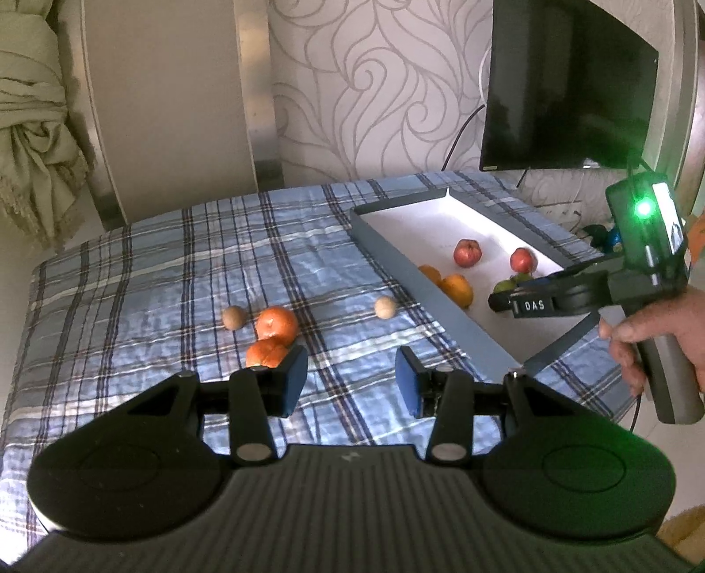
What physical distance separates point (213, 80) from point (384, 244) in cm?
42.2

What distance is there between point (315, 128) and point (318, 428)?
0.58m

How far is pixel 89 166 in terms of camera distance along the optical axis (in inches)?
17.32

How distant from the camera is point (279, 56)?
50.0 centimetres

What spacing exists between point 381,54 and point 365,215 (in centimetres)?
39.3

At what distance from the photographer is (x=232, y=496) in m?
0.05

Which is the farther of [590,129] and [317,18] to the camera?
[590,129]

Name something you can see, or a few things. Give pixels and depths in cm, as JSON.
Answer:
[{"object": "tray", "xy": [388, 247], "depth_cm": 36.3}, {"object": "bed", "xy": [176, 282], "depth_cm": 38.4}]

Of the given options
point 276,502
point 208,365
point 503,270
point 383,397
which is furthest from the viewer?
point 503,270

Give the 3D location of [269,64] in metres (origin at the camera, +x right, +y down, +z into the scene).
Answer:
(-0.141, -0.376, 0.458)

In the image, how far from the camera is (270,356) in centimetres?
26.2

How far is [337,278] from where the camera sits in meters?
0.38

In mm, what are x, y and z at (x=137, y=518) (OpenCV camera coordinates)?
(-37, 41, 37)

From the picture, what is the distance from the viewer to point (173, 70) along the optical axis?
416 millimetres

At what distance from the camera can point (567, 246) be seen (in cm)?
43.3

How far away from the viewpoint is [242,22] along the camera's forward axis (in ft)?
1.29

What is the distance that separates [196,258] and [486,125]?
25.50 inches

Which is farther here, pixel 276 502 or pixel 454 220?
pixel 454 220
